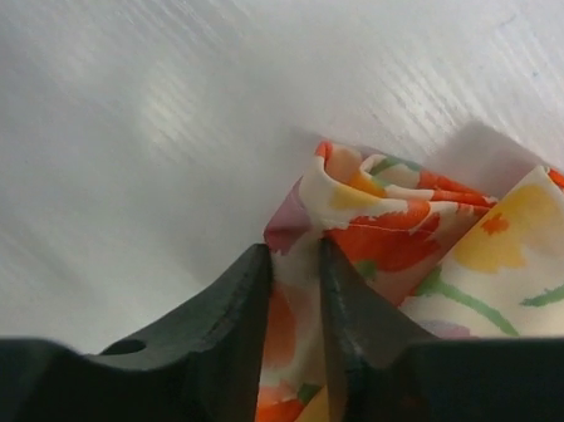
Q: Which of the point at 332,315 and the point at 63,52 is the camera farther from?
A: The point at 63,52 is farther.
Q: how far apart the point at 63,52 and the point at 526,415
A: Around 0.140 m.
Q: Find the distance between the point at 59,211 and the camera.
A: Close to 0.154 m.
